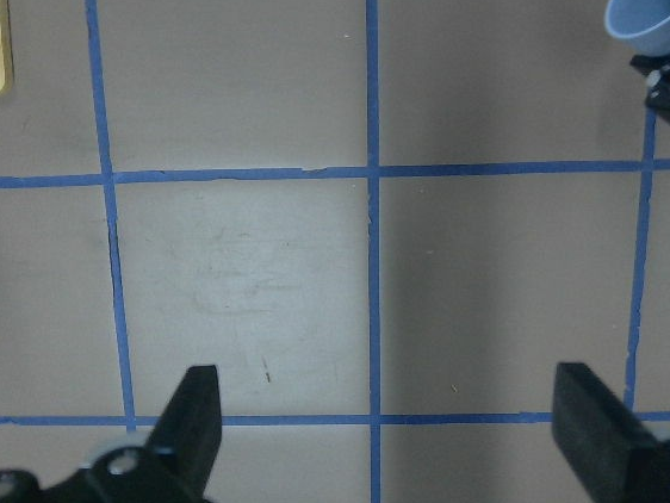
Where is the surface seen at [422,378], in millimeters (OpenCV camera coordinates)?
(83, 120, 527)

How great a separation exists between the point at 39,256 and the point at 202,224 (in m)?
0.156

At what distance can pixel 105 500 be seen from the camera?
91 mm

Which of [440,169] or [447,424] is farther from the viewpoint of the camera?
[447,424]

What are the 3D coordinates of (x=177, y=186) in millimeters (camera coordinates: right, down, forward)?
(-141, -58, 501)

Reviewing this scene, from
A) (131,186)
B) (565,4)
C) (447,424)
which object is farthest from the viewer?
(447,424)

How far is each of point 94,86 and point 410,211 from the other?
0.298 metres

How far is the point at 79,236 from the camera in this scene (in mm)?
515

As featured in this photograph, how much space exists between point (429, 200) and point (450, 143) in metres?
0.053

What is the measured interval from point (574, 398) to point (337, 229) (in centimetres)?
37.9

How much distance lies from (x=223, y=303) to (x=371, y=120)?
214 mm

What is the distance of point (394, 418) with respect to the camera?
0.537 meters

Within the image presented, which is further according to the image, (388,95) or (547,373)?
(547,373)

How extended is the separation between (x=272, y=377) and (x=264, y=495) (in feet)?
0.413

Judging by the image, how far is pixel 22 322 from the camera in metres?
0.535

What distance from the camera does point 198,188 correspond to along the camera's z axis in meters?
0.501

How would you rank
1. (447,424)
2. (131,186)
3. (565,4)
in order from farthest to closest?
(447,424) > (131,186) > (565,4)

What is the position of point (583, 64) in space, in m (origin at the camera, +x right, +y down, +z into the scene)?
(0.210, -0.158, 0.463)

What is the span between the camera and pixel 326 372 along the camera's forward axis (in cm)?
53.1

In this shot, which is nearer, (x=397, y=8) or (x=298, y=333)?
(x=397, y=8)

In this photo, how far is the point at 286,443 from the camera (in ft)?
1.796

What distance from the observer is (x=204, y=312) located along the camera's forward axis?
52.4 centimetres

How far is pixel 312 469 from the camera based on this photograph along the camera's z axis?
0.552 m
